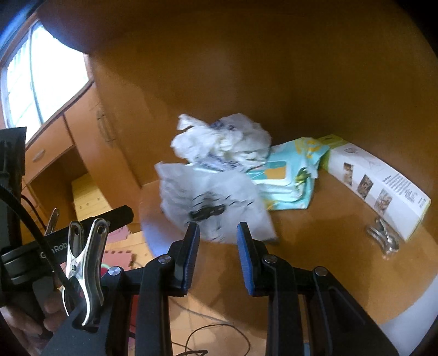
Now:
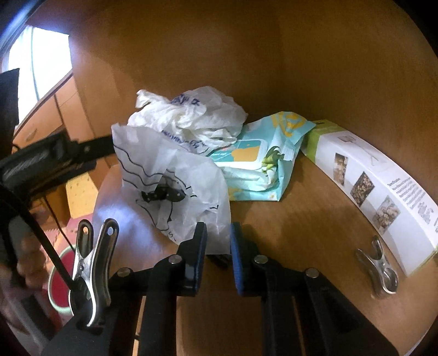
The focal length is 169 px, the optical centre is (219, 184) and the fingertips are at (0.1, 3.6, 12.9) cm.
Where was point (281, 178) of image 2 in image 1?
[309, 191]
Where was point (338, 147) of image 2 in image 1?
[346, 158]
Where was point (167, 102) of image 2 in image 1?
[208, 127]
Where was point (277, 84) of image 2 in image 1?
[291, 107]
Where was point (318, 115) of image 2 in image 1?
[326, 131]
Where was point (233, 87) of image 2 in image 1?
[256, 110]
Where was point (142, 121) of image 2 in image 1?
[189, 143]
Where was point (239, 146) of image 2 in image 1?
[270, 166]
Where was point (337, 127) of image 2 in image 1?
[343, 141]
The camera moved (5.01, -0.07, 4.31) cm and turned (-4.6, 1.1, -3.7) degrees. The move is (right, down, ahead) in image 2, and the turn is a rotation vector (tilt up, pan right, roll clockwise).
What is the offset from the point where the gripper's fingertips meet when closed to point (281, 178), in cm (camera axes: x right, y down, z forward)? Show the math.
Match in image 1: (309, 191)
Lens distortion: too large to triangulate
Estimated depth ≈ 13.7 cm
Right of the camera ≈ 5.3 cm
Down from the camera ≈ -0.5 cm
From the fingertips = (right, down, depth) - fingertips = (5.3, -0.5, 13.7) - (0.1, 3.6, 12.9) = (5.2, -4.1, 0.8) cm
Between the fingers? no
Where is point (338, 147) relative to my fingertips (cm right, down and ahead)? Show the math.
Match in image 1: (346, 158)
Lens distortion: too large to triangulate
Estimated depth ≈ 13.4 cm
Right of the camera ≈ 11.8 cm
Down from the camera ≈ -3.6 cm
From the fingertips = (right, down, depth) - fingertips = (11.8, -3.6, 13.4) - (0.1, 3.6, 12.9) = (11.7, -7.2, 0.5) cm
Between the fingers? no
